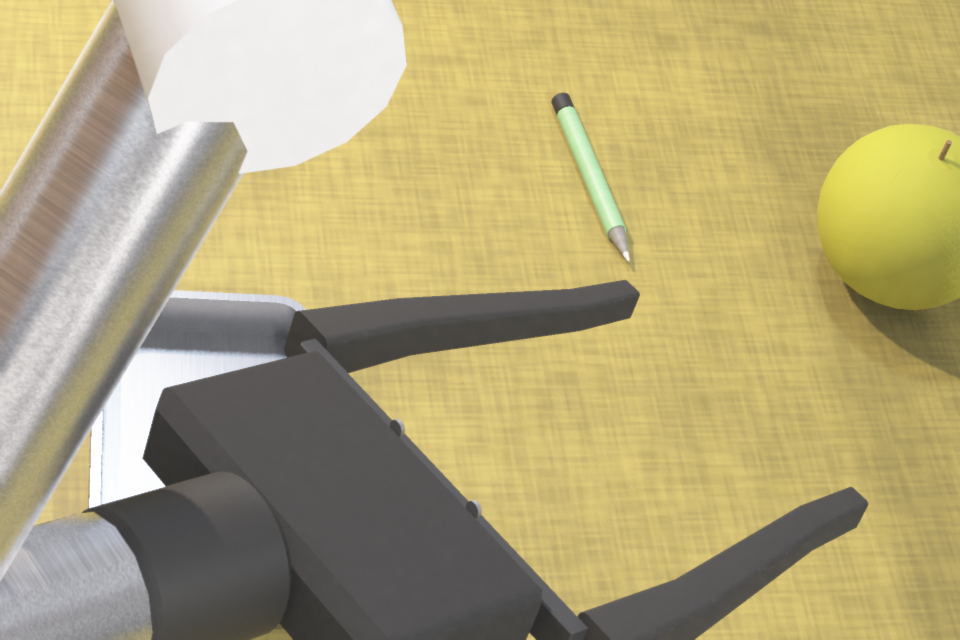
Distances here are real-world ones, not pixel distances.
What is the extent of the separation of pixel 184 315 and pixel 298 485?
1.127ft

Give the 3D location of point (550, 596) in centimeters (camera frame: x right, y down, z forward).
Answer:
(1.8, 7.0, 56.1)

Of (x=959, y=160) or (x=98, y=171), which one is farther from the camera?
(x=959, y=160)

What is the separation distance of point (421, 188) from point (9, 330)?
0.534 metres

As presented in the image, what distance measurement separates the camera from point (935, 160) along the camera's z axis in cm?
93.4

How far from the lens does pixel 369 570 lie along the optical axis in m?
0.538

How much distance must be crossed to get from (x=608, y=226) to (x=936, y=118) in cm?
19.7

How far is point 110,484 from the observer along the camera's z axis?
2.769 feet

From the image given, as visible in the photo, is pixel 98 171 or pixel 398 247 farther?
pixel 398 247

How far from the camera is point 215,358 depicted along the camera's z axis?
891 millimetres

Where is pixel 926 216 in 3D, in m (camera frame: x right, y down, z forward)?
(0.187, -0.043, 0.924)

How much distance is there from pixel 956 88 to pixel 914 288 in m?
0.180

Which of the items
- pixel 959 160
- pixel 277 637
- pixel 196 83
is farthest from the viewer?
pixel 959 160

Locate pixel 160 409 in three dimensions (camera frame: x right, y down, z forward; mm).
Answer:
(-83, 23, 570)

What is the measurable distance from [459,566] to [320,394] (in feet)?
0.224

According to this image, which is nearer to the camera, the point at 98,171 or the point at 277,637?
the point at 98,171

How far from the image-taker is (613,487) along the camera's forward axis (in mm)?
890

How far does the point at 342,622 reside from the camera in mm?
526

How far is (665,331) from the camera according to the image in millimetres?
947

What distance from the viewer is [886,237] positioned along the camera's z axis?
92.8cm

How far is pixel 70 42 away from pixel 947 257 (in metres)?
0.399

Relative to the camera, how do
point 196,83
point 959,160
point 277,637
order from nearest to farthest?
point 196,83
point 277,637
point 959,160

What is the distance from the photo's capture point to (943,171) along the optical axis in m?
0.931
